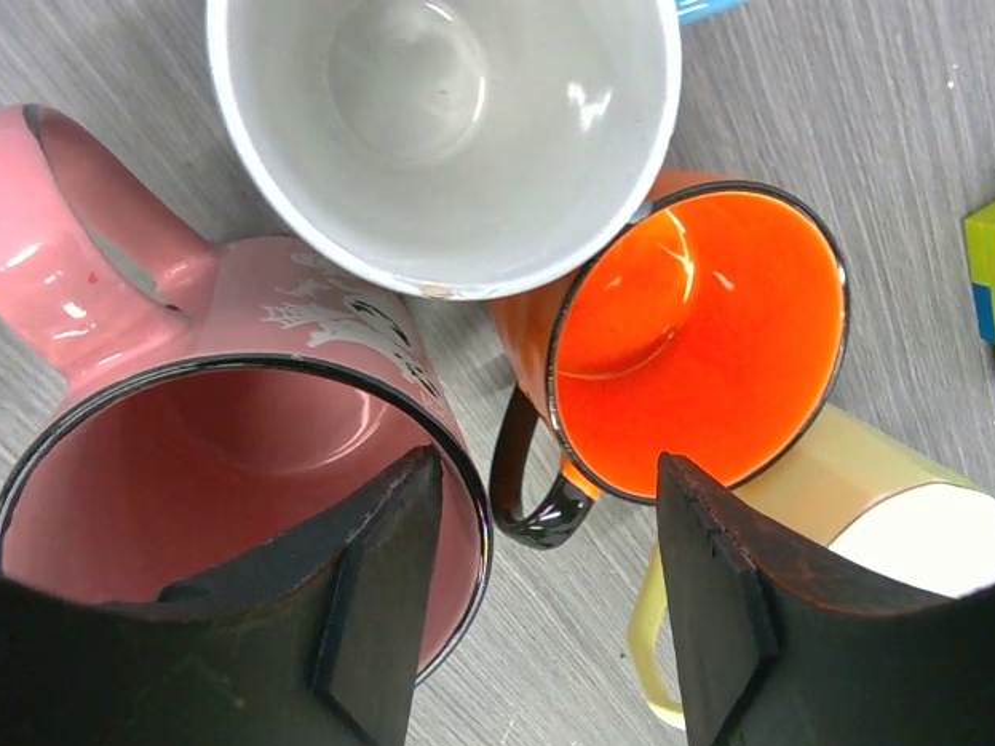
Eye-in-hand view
Which way, left or right, would the yellow mug at (853, 488) travel in the picture if someone kicked it straight away from the pink mug at (256, 390)?
Answer: right
Would cropping away the left half of the photo leave the yellow mug at (853, 488) in it?
Answer: yes
